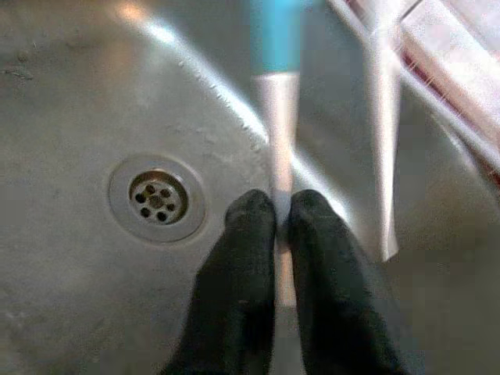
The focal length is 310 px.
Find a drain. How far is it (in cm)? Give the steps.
Pixel: (157, 201)
Edges: (109, 198), (203, 198)
Size in pixels = 203 - 109 = 94 px
Real size: about 8.1 cm
Depth = focal length * real size / size in pixels = 310 * 8.1 / 94 = 26.7 cm
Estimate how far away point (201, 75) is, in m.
0.340
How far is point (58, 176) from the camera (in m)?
0.233
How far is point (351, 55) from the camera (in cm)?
26.3
